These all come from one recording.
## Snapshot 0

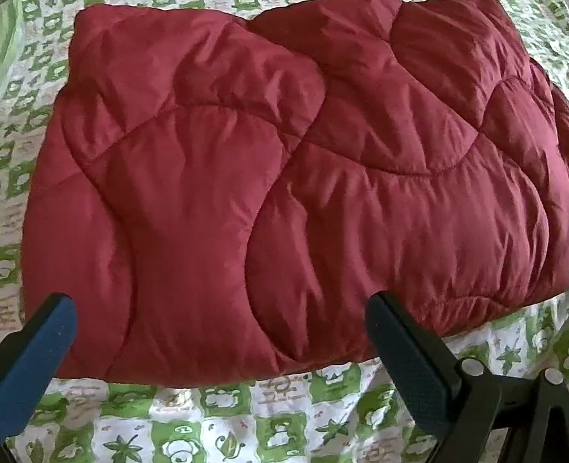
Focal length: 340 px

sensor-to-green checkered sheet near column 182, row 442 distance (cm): 20.1
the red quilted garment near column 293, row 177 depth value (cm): 18.7
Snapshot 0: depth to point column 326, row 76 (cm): 21.8
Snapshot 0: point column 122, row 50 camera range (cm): 20.2
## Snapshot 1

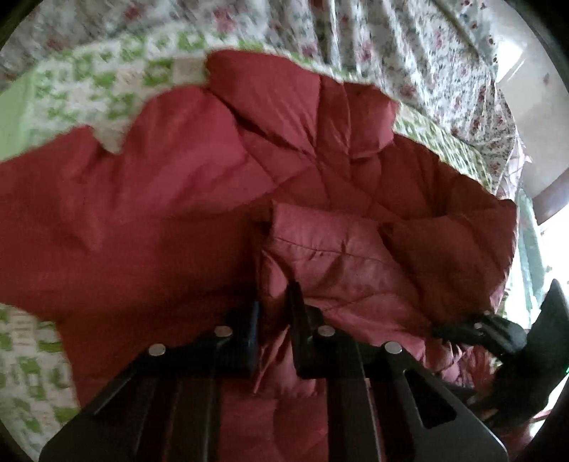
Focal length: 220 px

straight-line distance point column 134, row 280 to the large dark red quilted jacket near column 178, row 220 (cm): 5.1
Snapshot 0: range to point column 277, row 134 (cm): 19.7
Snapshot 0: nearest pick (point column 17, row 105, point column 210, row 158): point column 210, row 158
